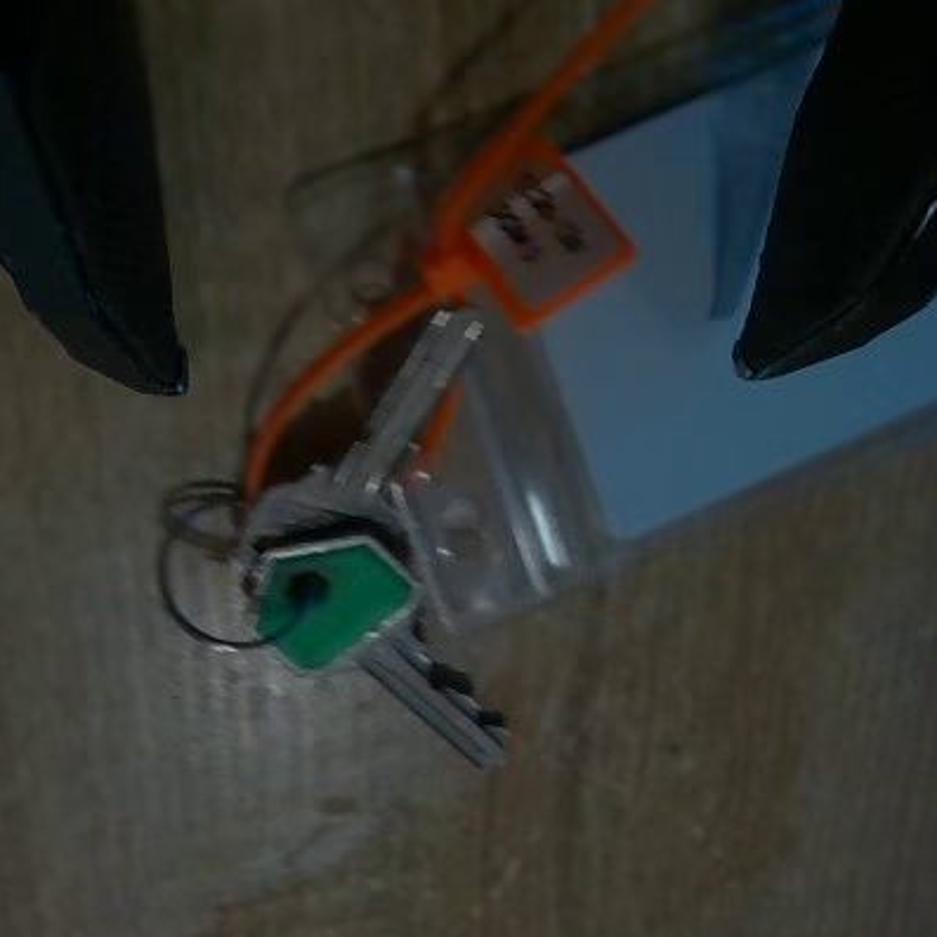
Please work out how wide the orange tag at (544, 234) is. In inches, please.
0.7 in
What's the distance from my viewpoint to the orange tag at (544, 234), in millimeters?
111 mm
